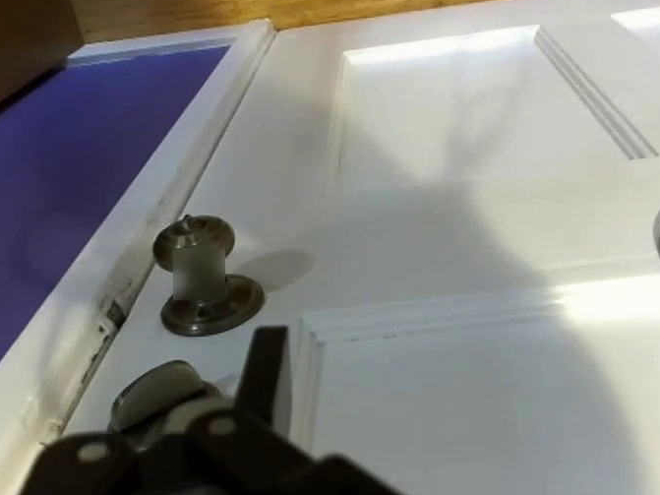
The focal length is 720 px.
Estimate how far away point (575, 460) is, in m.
0.351
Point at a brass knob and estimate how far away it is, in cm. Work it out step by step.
Location: (218, 299)
Opposite edges: (172, 225), (225, 330)
Apparent span = √((225 − 172)² + (330 − 225)²) = 118 px
Actual span ≈ 7.6 cm
Depth = focal length × actual span / apparent span = 720 × 7.6 / 118 = 46.4 cm
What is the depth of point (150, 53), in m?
1.279
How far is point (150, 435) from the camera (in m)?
0.374
